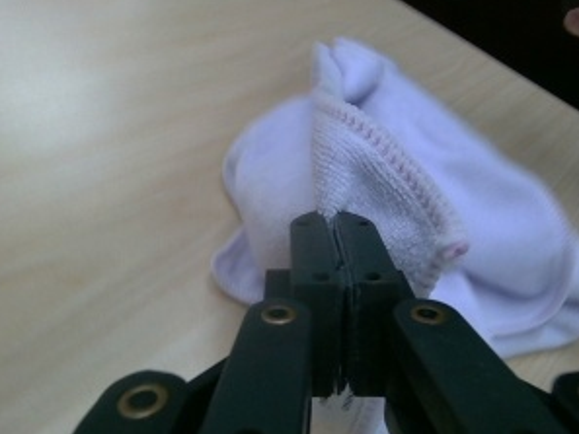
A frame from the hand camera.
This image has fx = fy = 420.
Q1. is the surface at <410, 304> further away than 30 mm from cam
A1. Yes

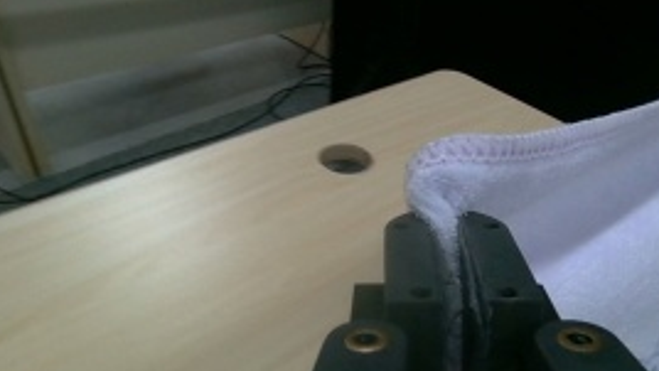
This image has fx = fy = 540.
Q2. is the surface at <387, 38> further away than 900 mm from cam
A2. Yes

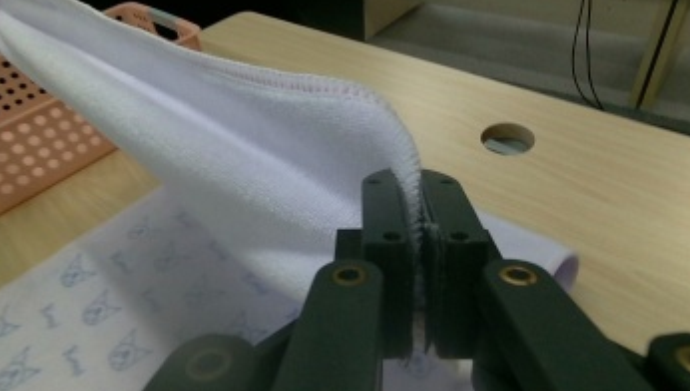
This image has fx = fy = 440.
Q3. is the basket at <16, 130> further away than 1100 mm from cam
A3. No

